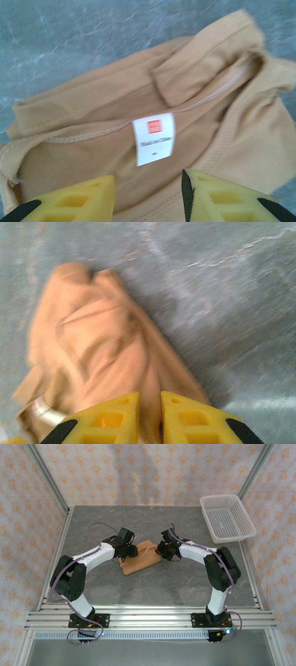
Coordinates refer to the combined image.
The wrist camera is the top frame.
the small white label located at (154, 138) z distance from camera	0.112 m
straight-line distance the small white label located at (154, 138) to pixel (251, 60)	0.096 m
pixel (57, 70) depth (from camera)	0.136 m
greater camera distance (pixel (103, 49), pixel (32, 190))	pixel (103, 49)
